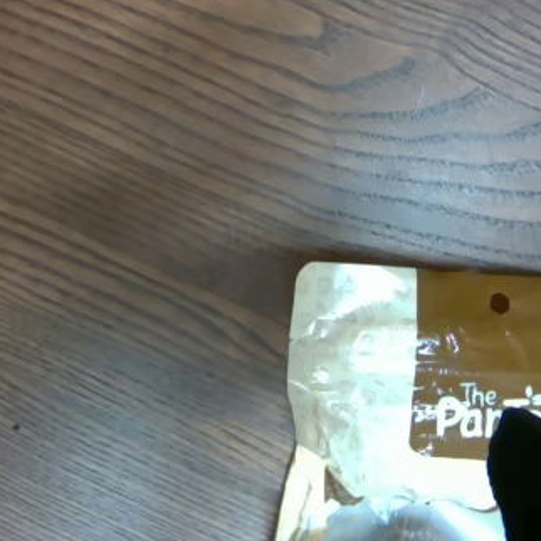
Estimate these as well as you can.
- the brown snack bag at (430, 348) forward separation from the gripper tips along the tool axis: 84 mm
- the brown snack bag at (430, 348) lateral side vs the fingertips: Right
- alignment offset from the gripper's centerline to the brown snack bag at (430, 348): Right 73 mm; down 46 mm
